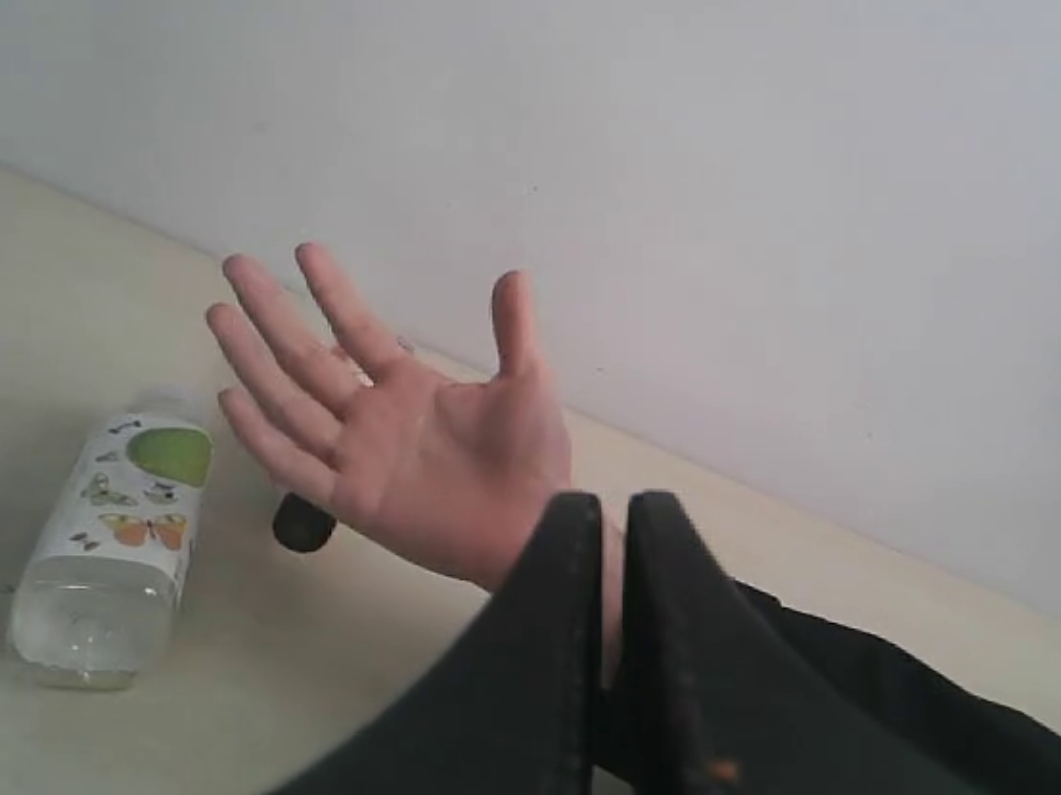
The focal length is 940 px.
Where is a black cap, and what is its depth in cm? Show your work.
Pixel: (303, 523)
Endpoints: (276, 513), (326, 541)
Size in pixels = sqrt((326 - 276)^2 + (541 - 513)^2) = 57 px
Real size: about 2.9 cm
Depth = focal length * real size / size in pixels = 940 * 2.9 / 57 = 47.8 cm
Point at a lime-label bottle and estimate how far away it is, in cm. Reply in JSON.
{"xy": [125, 527], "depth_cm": 41.3}
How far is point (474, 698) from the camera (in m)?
0.073
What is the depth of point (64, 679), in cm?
40.8
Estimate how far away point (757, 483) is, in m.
0.753
